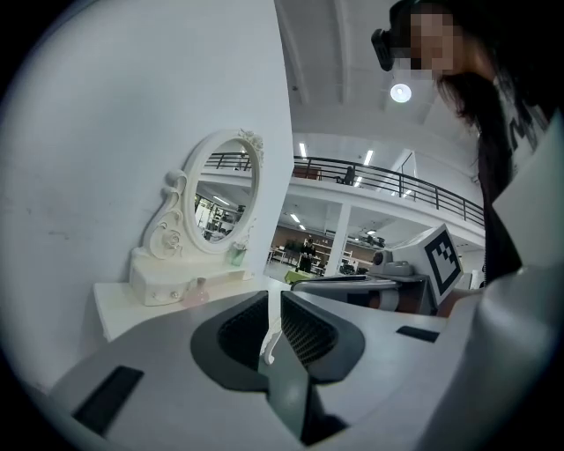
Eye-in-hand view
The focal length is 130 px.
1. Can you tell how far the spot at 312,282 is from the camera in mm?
That's 125 mm.
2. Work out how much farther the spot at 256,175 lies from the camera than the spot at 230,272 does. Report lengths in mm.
The gap is 212 mm.
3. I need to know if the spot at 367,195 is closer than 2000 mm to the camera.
No.
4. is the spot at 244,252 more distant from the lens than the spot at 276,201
No.
